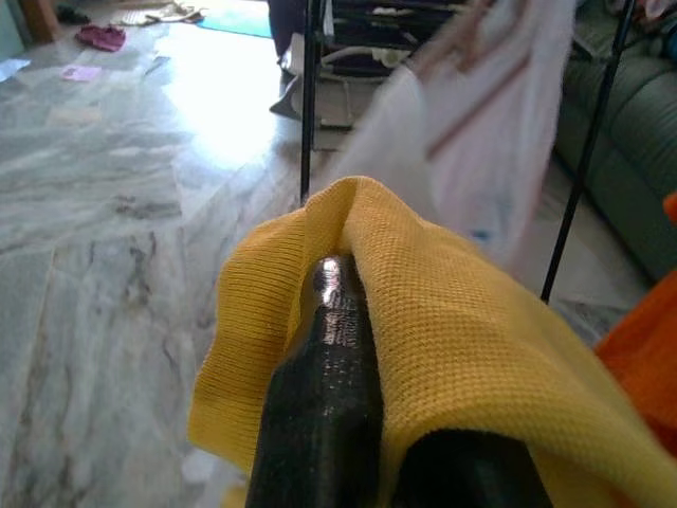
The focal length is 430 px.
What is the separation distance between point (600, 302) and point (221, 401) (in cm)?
117.0

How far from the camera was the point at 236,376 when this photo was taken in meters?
0.095

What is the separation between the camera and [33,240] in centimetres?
104.2

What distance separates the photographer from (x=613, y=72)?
771 millimetres

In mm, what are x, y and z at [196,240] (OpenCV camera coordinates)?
(-369, -30, 1090)

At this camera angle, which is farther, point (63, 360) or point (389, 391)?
point (63, 360)

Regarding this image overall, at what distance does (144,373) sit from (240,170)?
2.217ft

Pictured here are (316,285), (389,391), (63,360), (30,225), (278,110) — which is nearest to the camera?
(389,391)

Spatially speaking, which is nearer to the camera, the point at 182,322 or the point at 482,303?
the point at 482,303

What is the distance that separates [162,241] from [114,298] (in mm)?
189

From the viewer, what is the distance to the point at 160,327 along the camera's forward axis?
0.909 meters

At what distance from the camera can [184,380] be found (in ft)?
2.738

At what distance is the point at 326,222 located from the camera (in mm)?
102

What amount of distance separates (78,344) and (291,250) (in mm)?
942

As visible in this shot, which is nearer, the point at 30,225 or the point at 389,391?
the point at 389,391

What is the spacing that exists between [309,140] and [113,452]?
2.112ft

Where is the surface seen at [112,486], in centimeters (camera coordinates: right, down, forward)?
(-37.2, 37.8, 69.6)

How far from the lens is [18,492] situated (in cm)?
68.0

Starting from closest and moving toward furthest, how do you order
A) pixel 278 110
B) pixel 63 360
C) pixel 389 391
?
pixel 389 391 < pixel 63 360 < pixel 278 110

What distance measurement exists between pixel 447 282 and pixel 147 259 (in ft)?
3.542

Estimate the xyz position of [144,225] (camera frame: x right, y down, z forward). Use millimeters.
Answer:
(-509, -69, 1109)

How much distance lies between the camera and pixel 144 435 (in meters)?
0.756

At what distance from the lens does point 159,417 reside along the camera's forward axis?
2.559 ft
